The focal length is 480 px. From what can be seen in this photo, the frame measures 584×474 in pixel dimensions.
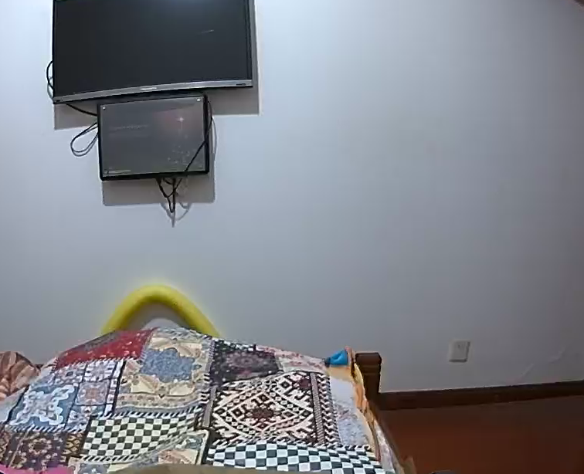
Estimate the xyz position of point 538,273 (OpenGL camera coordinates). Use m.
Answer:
(1.087, -0.104, -1.906)

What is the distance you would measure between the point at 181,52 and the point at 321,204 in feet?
2.41

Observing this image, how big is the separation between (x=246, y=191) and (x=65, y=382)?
1021 millimetres

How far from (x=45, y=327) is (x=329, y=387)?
131.8 centimetres

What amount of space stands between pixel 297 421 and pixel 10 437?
0.51m

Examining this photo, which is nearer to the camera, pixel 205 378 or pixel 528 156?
pixel 205 378

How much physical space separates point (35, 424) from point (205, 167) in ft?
3.59

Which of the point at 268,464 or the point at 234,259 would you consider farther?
the point at 234,259

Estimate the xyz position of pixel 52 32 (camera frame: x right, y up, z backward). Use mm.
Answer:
(-821, 805, -1489)

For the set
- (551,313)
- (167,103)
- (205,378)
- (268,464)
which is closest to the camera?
(268,464)

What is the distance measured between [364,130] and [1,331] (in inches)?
63.42

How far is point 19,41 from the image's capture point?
60.02 inches

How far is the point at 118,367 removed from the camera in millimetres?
870

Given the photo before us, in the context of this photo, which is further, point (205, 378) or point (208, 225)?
point (208, 225)

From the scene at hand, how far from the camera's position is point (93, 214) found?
1.64m

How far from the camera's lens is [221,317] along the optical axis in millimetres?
1750

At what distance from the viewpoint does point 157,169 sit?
160.7cm

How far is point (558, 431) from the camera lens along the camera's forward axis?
66.24 inches

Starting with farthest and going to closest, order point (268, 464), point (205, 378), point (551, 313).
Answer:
point (551, 313) → point (205, 378) → point (268, 464)

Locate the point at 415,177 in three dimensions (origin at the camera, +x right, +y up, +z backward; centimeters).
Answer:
(47.3, 24.0, -178.1)

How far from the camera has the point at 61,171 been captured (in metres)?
1.60

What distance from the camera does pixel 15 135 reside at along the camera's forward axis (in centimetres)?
156.4

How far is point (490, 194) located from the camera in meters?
1.83
